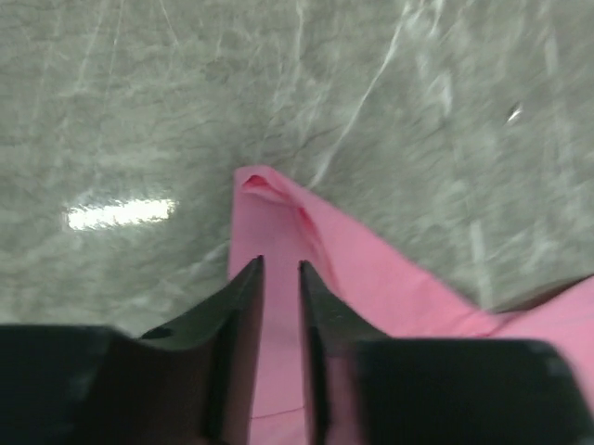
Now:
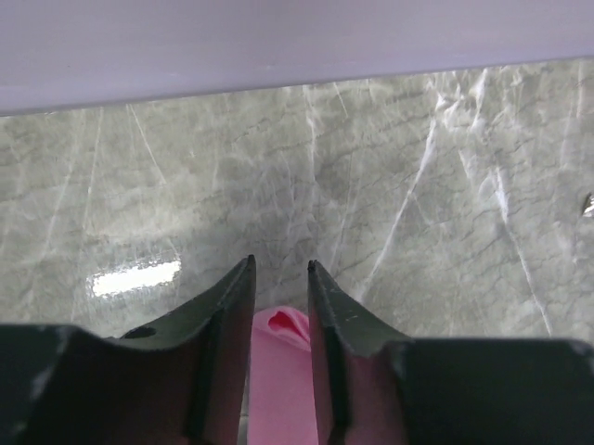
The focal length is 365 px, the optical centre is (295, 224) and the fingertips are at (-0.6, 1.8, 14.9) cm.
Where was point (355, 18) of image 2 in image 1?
out of view
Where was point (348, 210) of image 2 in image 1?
[324, 88]
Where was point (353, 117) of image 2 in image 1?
[334, 11]
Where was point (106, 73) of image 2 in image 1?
out of view
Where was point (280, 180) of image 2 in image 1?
[272, 55]
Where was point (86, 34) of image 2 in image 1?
out of view
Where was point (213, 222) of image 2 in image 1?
[215, 82]
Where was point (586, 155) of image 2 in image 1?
[518, 71]
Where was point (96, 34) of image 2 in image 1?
out of view
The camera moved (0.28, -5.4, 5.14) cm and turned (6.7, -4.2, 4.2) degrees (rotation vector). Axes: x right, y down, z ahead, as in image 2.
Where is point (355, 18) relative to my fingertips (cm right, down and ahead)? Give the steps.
In image 1: out of view, so can't triangulate
Depth by eye ≈ 18.9 cm
Right of the camera ≈ 3.2 cm
Down from the camera ≈ -10.9 cm
Offset = (right, down, depth) - fingertips = (3.2, -10.9, 18.9) - (-0.6, 1.8, 14.9) = (3.8, -12.7, 4.0) cm
Between the fingers? no
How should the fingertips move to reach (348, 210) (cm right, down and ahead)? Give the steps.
In image 1: (324, 88)
Lens distortion: small
With the camera's turn undone = (324, 88) rotated by (-6.7, 4.2, -4.2) degrees = (341, 131)
Shift in y = 131 - 210 = -79 px
Pixels from centre = 131 - 224 = -93 px
Depth = (focal length * move down - pixels from centre * move ahead) / shift = (365 * (-5.4) - (-93) * 5.14) / (-79) = (-1971 - (-478.02)) / (-79) = -1492.98 / (-79) = 18.9 cm
Right of the camera = (x - centre x) * depth / focal length = (348 - 295) * 18.9 / 365 = 2.7 cm
Down from the camera = (y - centre y) * depth / focal length = (210 - 224) * 18.9 / 365 = -0.7 cm
Offset = (right, down, depth) - fingertips = (2.7, -0.7, 18.9) - (-0.6, 1.8, 14.9) = (3.3, -2.5, 4.0) cm
Between the fingers? no
